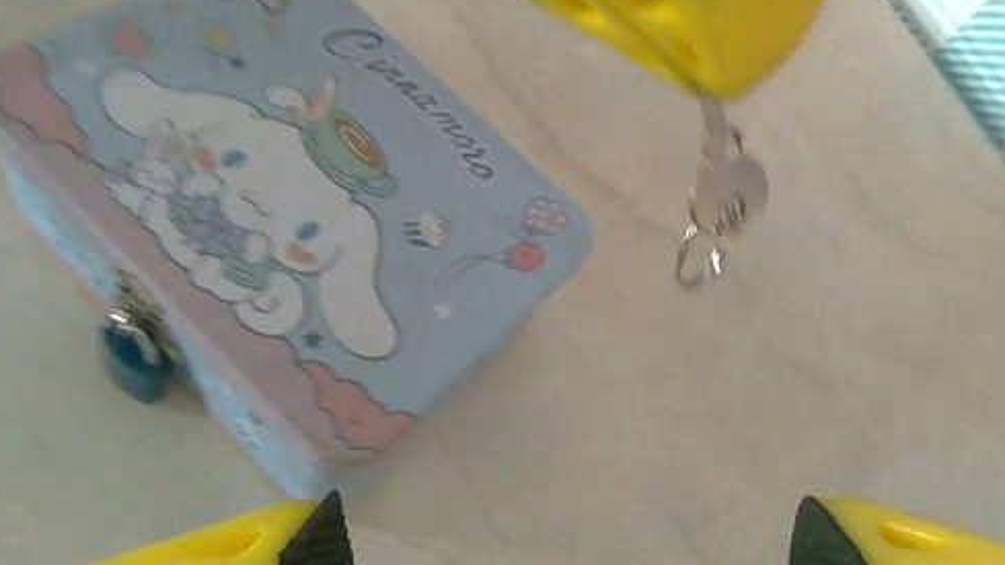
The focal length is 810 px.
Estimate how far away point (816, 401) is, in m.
0.389
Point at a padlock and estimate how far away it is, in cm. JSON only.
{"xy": [136, 352], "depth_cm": 26.1}
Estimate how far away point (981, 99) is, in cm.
58.5
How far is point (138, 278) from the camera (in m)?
0.233
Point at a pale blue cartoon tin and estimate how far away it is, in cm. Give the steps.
Pixel: (280, 206)
Endpoints: (74, 20), (447, 394)
Size in the image = sqrt((447 - 74)^2 + (394 - 20)^2) = 528 px
True size: about 17.4 cm
Depth = focal length * true size / size in the image = 810 * 17.4 / 528 = 26.7 cm
